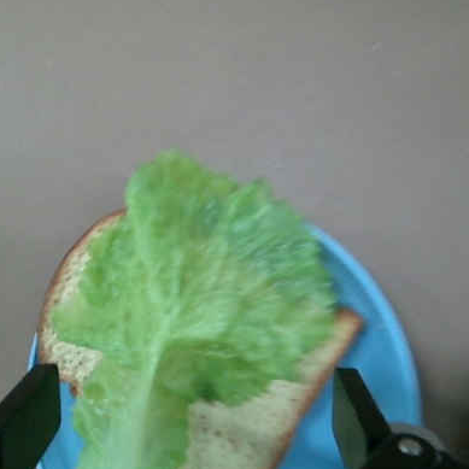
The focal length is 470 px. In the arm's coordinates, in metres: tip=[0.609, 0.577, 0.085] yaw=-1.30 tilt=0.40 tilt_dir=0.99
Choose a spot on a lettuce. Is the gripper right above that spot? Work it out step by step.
Lettuce: pixel (191, 304)
Spot straight below the gripper: (228, 362)
Gap right in the image ≈ -0.012 m
Gap up in the image ≈ 0.024 m
Image right, in the arm's axes = (cos(yaw), sin(yaw)) = (cos(-1.30), sin(-1.30)) = (0.267, -0.964)
Image up, in the arm's axes = (-sin(yaw), cos(yaw)) = (0.964, 0.267)
Move = gap right × image right + gap up × image up = -0.012 × (0.267, -0.964) + 0.024 × (0.964, 0.267) = (0.020, 0.018) m
Goal = tip + move = (0.609, 0.577) + (0.020, 0.018) = (0.629, 0.595) m
Length of the move = √(0.020² + 0.018²) = 0.027 m
Lined up (within 0.02 m)? 0.027 ≥ 0.02, so no
